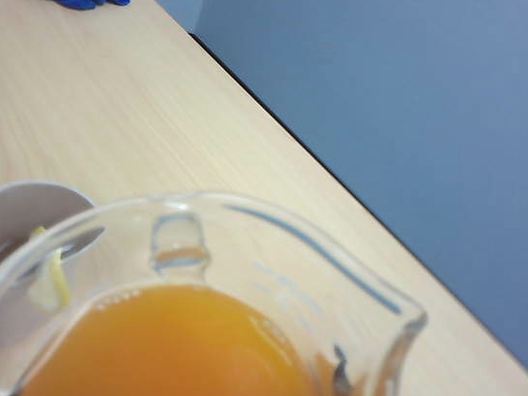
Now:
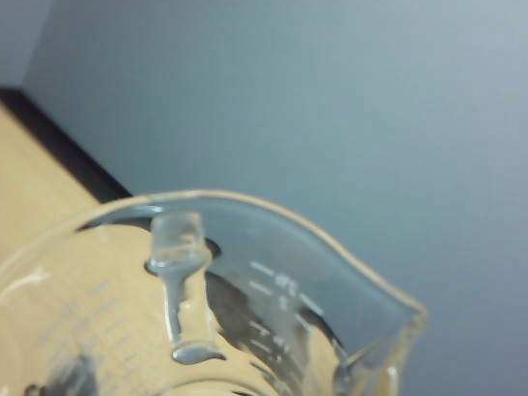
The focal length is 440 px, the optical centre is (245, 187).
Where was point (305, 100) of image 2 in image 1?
[507, 23]
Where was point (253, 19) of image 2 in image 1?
out of view
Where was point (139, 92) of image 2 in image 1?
[307, 26]
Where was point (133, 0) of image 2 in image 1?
out of view
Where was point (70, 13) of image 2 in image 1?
out of view
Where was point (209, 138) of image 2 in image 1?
[381, 73]
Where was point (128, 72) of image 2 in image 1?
[297, 5]
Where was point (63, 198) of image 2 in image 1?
[256, 128]
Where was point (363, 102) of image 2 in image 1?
out of view
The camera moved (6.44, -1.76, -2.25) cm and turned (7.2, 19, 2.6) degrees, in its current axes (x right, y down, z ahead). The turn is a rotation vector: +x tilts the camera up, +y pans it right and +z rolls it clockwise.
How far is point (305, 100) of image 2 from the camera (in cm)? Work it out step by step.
Match in image 1: (507, 23)
Lens distortion: small
With the camera's turn undone = (507, 23) rotated by (-7.2, -19, -2.6) degrees = (326, 92)
Disparity in x = 326 − 305 = 21 px
Pixels from centre = 326 − 245 = 81 px
Depth = (focal length × move right − pixels from centre × move ahead) ÷ disparity = (440 × 6.44 − 81 × (-2.25)) ÷ 21 = (2833.6 − (-182.25)) ÷ 21 = 3015.85 ÷ 21 = 143.6 cm
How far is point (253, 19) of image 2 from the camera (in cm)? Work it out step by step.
Match in image 1: out of view, so can't triangulate
Depth ≈ 152.1 cm
